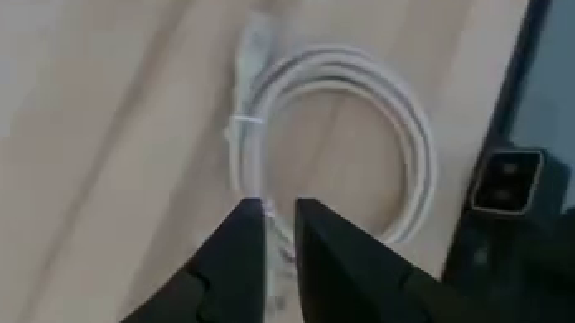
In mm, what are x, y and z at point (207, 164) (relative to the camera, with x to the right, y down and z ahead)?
(-47, 2, 313)

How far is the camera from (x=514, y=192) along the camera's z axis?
34.8cm

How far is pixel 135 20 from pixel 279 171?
124 mm

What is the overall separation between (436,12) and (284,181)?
0.167 m

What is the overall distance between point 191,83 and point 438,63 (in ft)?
0.581

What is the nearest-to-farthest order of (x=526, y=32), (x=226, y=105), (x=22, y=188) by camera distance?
(x=22, y=188) < (x=226, y=105) < (x=526, y=32)

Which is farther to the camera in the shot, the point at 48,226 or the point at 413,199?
the point at 413,199

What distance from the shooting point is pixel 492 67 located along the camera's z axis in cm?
40.1

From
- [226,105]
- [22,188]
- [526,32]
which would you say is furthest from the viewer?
[526,32]

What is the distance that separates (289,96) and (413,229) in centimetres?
11.9

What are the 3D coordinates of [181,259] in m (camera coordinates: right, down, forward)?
(-0.061, 0.055, 0.304)

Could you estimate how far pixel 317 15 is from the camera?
34.6cm

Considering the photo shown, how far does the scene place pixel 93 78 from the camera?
11.32 inches

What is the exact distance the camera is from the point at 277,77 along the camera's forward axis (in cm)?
32.3

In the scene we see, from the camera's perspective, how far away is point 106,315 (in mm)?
286

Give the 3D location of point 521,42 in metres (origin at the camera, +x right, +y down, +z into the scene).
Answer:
(0.172, -0.089, 0.412)

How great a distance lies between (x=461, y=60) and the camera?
0.390 meters

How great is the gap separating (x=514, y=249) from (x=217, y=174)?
8.11 inches

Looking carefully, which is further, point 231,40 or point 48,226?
point 231,40

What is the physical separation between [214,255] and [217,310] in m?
0.016

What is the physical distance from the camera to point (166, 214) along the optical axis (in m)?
0.302

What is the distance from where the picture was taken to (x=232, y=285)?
0.070m
